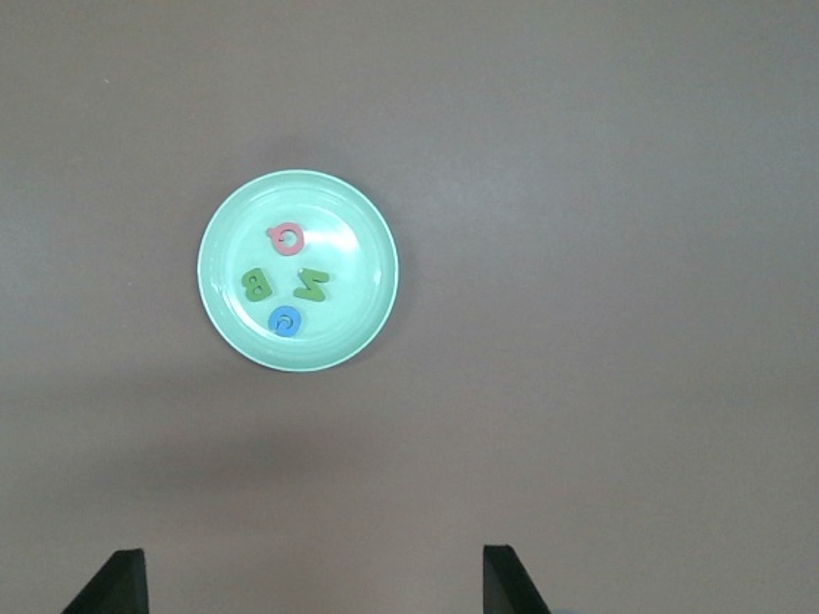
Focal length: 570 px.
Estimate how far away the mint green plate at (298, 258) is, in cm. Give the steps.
Actual span: about 19.8 cm
Edges: (297, 170), (297, 370)
Apparent span = 370 - 170 = 200 px
Distance from the camera = focal length * actual span / apparent span = 570 * 19.8 / 200 = 56.4 cm
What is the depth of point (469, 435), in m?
0.613
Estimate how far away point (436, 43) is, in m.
0.561
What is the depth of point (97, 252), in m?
0.584
